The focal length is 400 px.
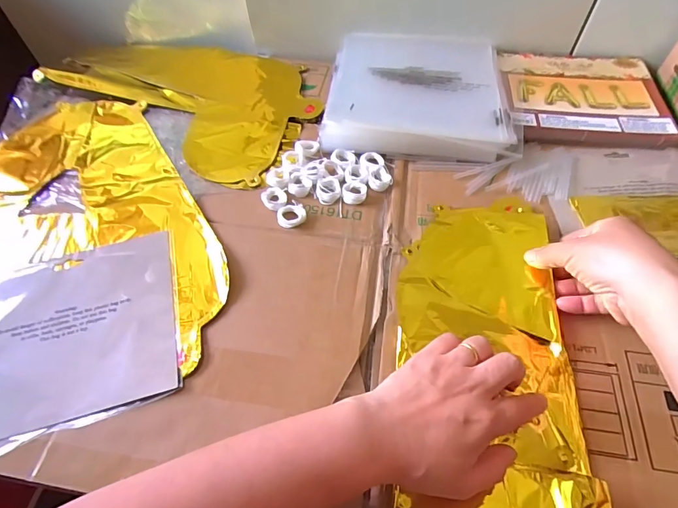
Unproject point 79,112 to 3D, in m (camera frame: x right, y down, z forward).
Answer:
(-0.356, -0.194, 0.552)

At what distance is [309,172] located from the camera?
45.8 cm

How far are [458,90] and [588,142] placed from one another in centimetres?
16.6

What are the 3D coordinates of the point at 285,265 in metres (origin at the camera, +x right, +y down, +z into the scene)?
(-0.051, 0.011, 0.390)

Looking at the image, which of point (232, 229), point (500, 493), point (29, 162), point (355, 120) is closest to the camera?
point (500, 493)

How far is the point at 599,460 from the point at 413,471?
15.1cm

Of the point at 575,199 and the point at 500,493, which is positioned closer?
the point at 500,493

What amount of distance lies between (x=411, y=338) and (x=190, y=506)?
0.674 ft

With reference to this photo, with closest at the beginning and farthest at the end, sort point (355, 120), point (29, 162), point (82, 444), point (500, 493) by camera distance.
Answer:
point (500, 493) < point (82, 444) < point (355, 120) < point (29, 162)

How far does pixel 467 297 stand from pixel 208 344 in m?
0.24

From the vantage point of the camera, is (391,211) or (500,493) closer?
(500,493)

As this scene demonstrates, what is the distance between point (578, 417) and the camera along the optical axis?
12.28 inches

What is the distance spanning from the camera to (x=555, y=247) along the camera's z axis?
0.33 metres

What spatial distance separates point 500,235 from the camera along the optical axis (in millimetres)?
400

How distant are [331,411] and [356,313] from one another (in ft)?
0.39

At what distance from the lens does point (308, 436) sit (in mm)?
242

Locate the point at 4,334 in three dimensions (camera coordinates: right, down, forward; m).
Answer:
(-0.314, 0.076, 0.377)

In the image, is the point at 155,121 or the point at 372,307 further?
the point at 155,121

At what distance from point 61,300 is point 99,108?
0.962 feet

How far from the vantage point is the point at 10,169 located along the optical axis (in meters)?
0.49

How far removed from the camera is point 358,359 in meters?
0.35

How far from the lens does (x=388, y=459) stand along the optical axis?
0.25 meters

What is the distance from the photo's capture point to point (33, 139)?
53.2 centimetres
